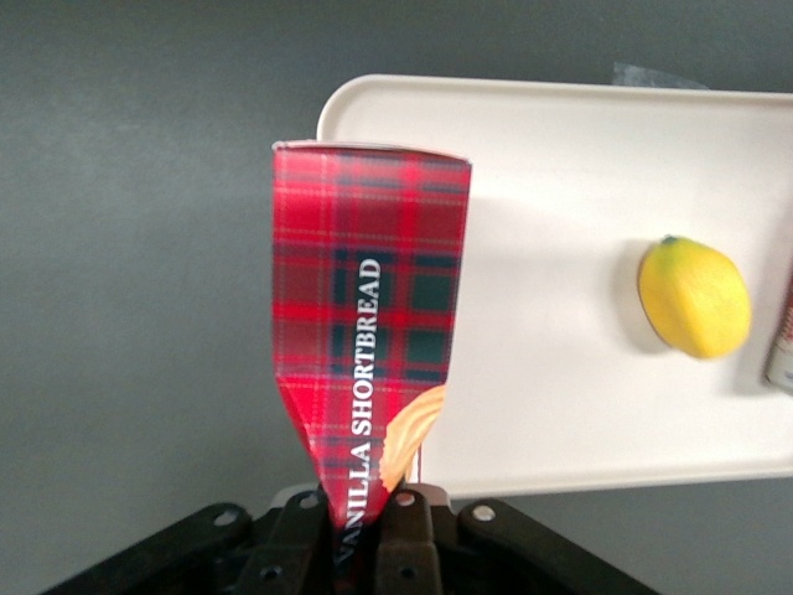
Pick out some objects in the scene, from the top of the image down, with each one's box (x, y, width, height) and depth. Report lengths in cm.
- white tray: [318, 76, 475, 420], 32.7 cm
- yellow lemon: [638, 236, 114, 122], 28.2 cm

